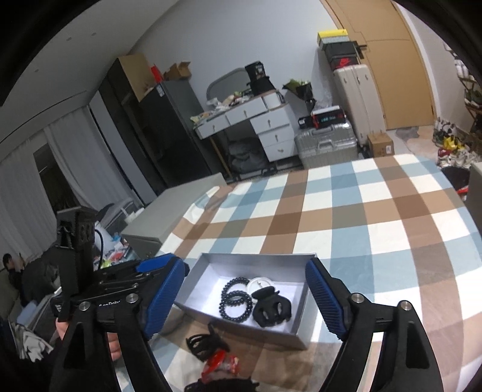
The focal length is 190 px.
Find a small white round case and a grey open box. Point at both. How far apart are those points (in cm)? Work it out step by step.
Small white round case: at (261, 282), depth ~ 25.5 cm
Grey open box: at (208, 265), depth ~ 29.5 cm
Gap across the image ~ 8.5 cm
Depth gap = 29.5 - 25.5 = 4.0 cm
Straight-line distance = sqrt(gap across the image**2 + depth gap**2) = sqrt(8.5**2 + 4.0**2) = 9.4 cm
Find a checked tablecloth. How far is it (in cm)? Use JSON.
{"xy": [376, 217], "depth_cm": 26.0}
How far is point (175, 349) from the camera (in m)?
0.212
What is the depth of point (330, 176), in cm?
42.7
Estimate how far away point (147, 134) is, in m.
2.172
